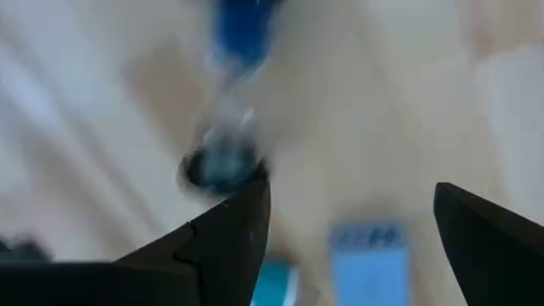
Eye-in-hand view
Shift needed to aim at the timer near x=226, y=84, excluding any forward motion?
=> Left: 61 mm / up: 18 mm.
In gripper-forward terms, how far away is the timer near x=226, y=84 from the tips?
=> 84 mm.
